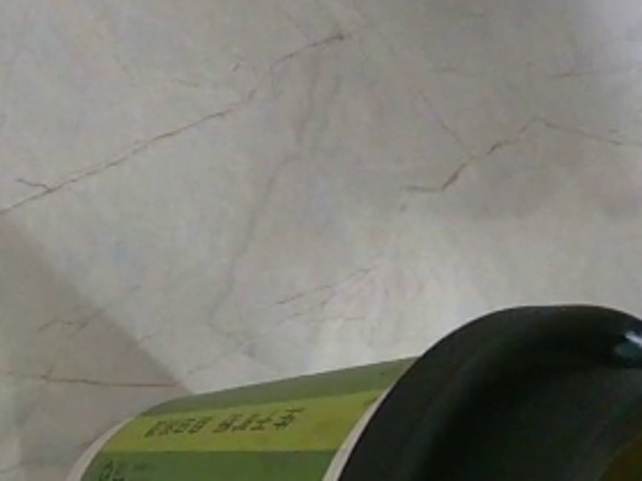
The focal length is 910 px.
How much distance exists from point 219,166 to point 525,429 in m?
0.131

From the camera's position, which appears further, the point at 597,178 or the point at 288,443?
the point at 597,178

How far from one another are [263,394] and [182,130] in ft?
0.268

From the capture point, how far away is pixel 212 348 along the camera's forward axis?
21.0 centimetres

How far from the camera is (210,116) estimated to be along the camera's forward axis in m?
0.219

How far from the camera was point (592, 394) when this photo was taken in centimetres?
10.7

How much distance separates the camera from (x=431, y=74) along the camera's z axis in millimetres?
271

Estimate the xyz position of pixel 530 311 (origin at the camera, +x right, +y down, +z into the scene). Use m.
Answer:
(0.027, 0.009, 0.118)

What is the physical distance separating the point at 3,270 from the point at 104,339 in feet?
0.087

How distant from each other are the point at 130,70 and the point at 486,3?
0.130 m

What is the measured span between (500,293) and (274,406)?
0.151 meters

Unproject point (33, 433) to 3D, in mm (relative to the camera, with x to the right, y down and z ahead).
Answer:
(-59, 40, 179)

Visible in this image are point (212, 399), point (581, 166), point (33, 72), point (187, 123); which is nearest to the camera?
point (212, 399)

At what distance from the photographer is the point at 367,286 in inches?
9.62

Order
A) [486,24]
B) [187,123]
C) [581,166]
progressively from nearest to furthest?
[187,123] → [486,24] → [581,166]

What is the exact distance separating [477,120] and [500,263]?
0.043 meters

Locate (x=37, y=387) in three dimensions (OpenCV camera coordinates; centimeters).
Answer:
(-5.9, 3.0, 18.1)

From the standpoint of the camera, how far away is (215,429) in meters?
0.146

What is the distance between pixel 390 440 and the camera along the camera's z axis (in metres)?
0.103

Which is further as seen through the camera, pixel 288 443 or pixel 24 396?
pixel 24 396

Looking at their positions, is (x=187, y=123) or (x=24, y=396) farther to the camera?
(x=187, y=123)

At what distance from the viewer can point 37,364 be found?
0.597 feet

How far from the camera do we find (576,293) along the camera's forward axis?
0.993 feet
